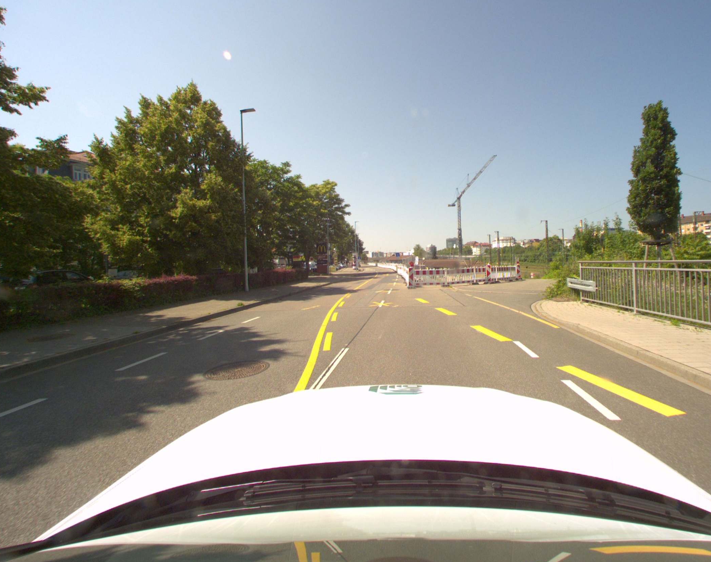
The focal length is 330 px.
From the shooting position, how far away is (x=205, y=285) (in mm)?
15991

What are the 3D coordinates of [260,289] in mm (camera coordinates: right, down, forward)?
(-5759, 498, 21117)

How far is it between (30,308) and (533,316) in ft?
40.6

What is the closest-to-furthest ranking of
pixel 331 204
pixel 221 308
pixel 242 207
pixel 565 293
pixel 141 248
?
pixel 565 293 → pixel 221 308 → pixel 141 248 → pixel 242 207 → pixel 331 204

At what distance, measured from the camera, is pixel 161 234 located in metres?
17.2

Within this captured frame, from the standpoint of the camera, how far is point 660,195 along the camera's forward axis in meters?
8.67

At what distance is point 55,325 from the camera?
30.7ft

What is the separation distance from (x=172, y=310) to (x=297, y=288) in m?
10.0

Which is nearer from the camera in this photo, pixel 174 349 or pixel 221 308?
pixel 174 349

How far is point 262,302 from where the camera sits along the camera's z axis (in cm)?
1441

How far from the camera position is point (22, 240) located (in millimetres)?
9350

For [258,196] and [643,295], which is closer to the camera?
[643,295]

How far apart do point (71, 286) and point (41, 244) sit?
166 centimetres

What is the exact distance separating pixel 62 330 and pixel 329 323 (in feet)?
20.5

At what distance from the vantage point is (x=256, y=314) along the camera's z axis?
11037 mm

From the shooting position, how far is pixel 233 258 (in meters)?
19.2

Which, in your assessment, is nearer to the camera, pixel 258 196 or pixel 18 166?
pixel 18 166

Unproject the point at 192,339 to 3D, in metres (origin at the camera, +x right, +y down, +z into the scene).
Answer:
(-3.53, 1.25, 7.76)

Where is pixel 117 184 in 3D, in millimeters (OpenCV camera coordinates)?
(-10577, -4317, 15773)

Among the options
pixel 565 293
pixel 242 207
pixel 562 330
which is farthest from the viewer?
pixel 242 207

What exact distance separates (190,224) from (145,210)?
7.56 ft

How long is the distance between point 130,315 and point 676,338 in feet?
44.8

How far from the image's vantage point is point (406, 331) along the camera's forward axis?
705 centimetres
